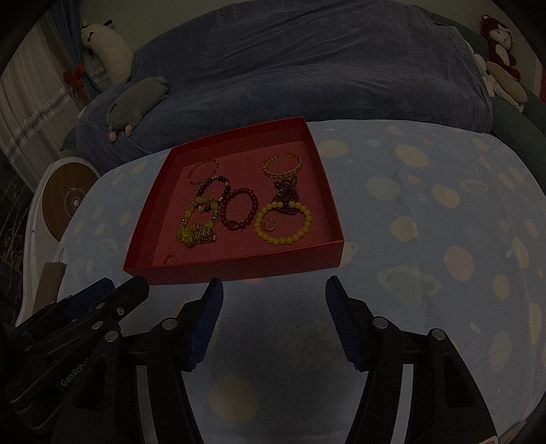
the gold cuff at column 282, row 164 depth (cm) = 31.3
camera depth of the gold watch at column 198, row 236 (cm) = 24.9
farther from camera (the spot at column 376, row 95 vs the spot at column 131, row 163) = spot at column 376, row 95
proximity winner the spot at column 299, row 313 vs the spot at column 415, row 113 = spot at column 299, row 313
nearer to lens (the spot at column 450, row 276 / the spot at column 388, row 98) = spot at column 450, row 276
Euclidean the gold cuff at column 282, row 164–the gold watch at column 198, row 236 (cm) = 16.4
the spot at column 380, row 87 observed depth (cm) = 60.8
